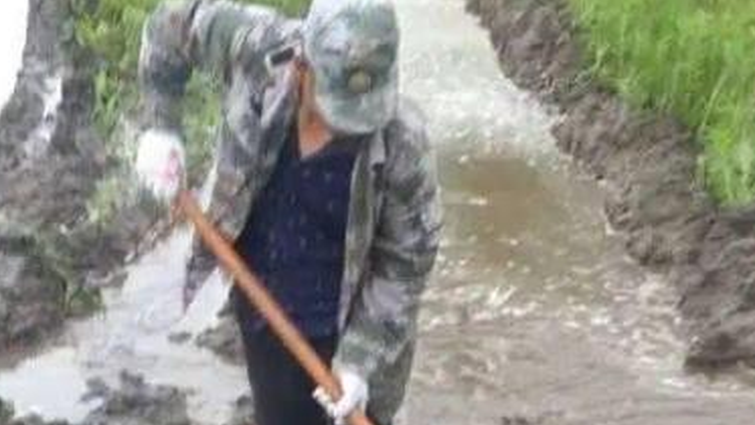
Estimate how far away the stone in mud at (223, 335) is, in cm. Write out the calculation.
Opposite edges: (230, 305), (230, 363)
Actual span ≈ 20.4 cm
Span in the image = 363 - 305 = 58 px
Focal length ≈ 1720 px
Depth = focal length * actual span / span in the image = 1720 * 20.4 / 58 = 605.0 cm
